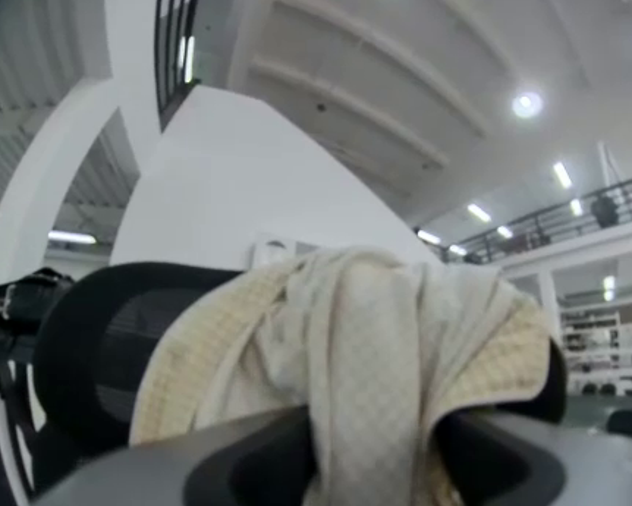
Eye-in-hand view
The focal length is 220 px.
How far is the point at (178, 229) from where the picture was taken? I need it in meters. No need to be exact. Just the number.
1.7
Estimate the camera's range to the point at (383, 236). I need it in meters. No need to be exact. Just the number.
2.5
Determine whether the point at (531, 132) is positioned farther from the camera than the garment at (376, 348).
yes
how far the point at (178, 229) from the garment at (376, 348)
I need it in meters. No need to be exact. Just the number.
2.0
Please report the distance between the lens and the point at (401, 239). I need it in meters. No need to be exact. Just the number.
2.6
